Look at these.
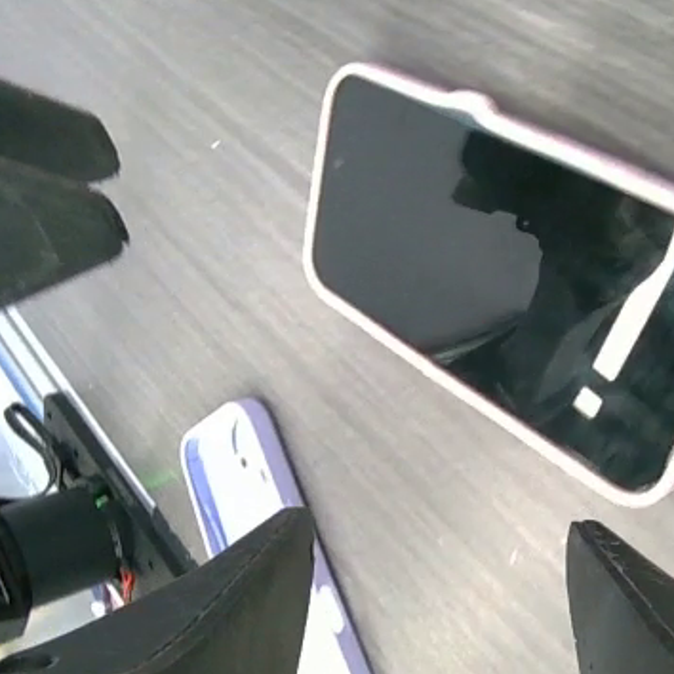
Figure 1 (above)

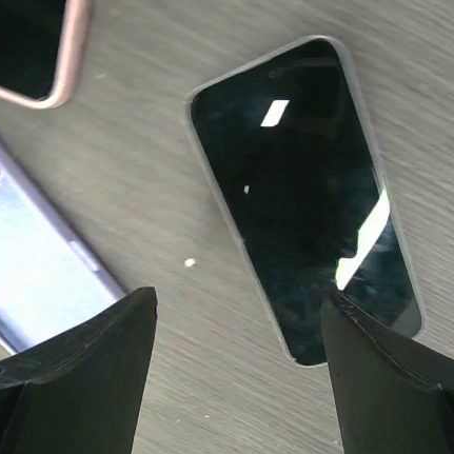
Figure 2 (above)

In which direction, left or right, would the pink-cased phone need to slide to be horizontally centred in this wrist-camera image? right
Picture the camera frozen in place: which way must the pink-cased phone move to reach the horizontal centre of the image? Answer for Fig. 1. left
